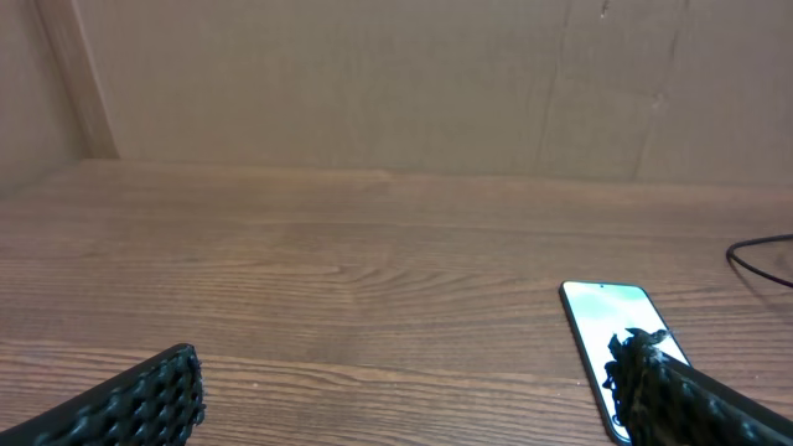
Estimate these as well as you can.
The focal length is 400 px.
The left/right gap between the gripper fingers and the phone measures 18.2 centimeters to the right.
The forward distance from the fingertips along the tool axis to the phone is 20.9 centimeters.
